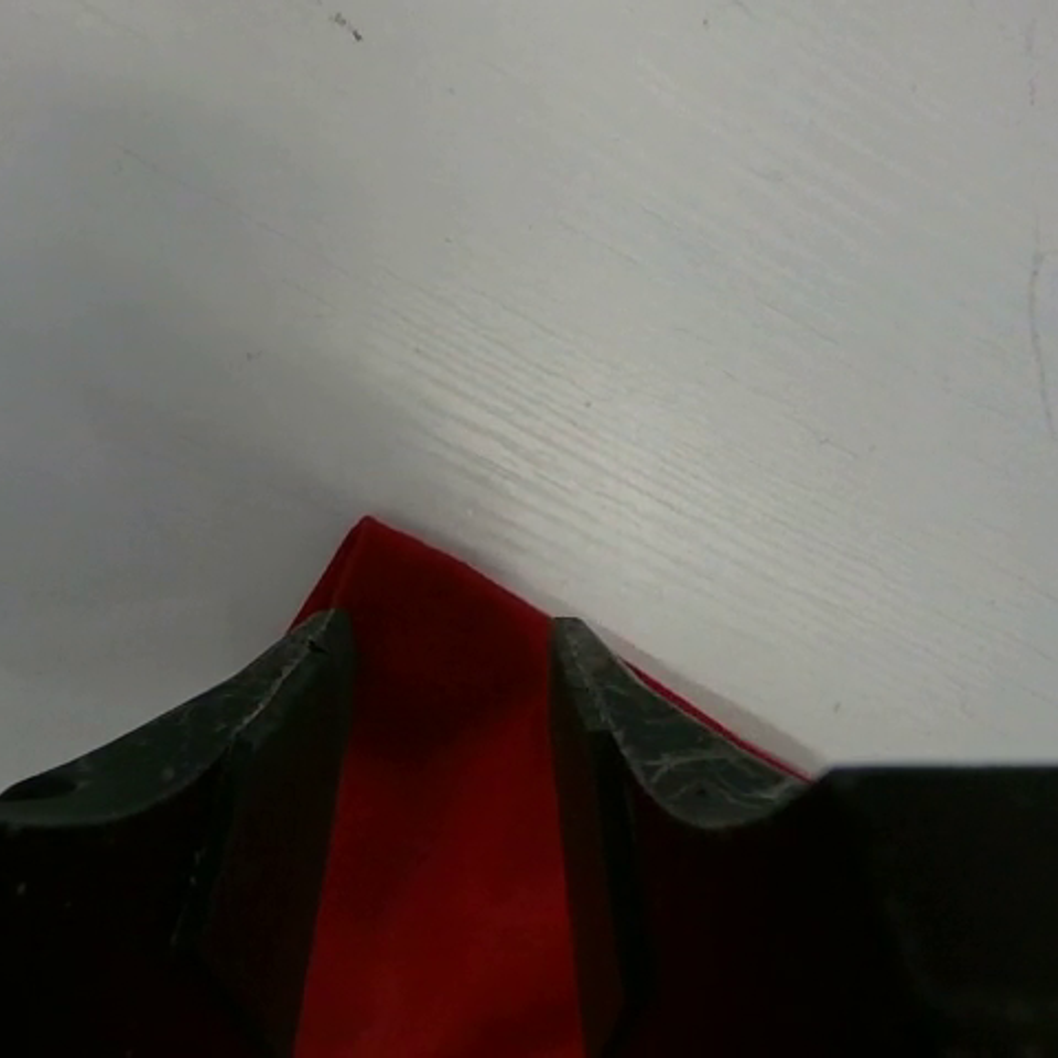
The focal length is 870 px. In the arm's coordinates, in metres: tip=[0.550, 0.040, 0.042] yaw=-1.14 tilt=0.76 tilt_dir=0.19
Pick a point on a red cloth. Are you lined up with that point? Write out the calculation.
Red cloth: pixel (441, 946)
Spot straight below the gripper: (433, 616)
Offset right in the picture ≈ 0.002 m
Offset up in the picture ≈ -0.072 m
Picture right, in the arm's axes = (cos(yaw), sin(yaw)) = (cos(-1.14), sin(-1.14)) = (0.418, -0.909)
Picture up, in the arm's axes = (-sin(yaw), cos(yaw)) = (0.909, 0.418)
Move = offset right · picture right + offset up · picture up = 0.002 · (0.418, -0.909) + (-0.072) · (0.909, 0.418) = (-0.065, -0.032) m
Goal = tip + move = (0.550, 0.040) + (-0.065, -0.032) = (0.485, 0.008) m
Length of the move = √((-0.065)² + (-0.032)²) = 0.072 m
Lined up (within 0.02 m)? 0.072 ≥ 0.02, so no
